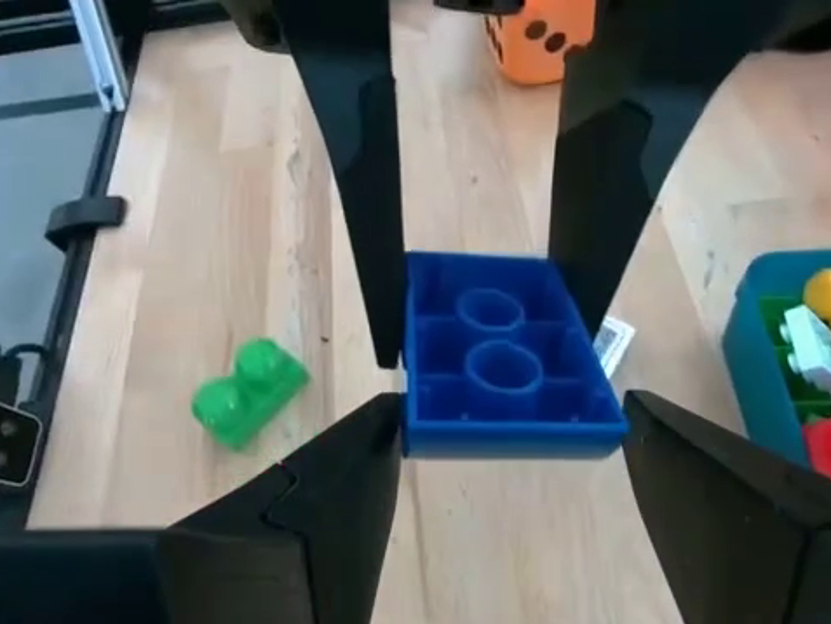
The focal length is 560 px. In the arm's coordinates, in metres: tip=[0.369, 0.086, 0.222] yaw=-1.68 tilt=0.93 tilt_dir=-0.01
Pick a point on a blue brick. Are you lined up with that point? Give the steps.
Blue brick: at (509, 389)
Where the gripper would land if lowered straight down: (509, 413)
Error right in the picture ≈ 0.002 m
Error up in the picture ≈ -0.006 m, ignoring height (the point only appears above the landing spot because of the viewpoint)
Picture right, in the arm's axes = (cos(yaw), sin(yaw)) = (cos(-1.68), sin(-1.68)) = (-0.109, -0.994)
Picture up, in the arm's axes = (-sin(yaw), cos(yaw)) = (0.994, -0.109)
Move = error right * picture right + error up * picture up = 0.002 * (-0.109, -0.994) + (-0.006) * (0.994, -0.109) = (-0.006, -0.001) m
Goal = tip + move = (0.369, 0.086) + (-0.006, -0.001) = (0.363, 0.085) m
Distance to move = sqrt((-0.006)^2 + (-0.001)^2) = 0.006 m
Lined up (within 0.02 m)? 0.006 < 0.02, so yes
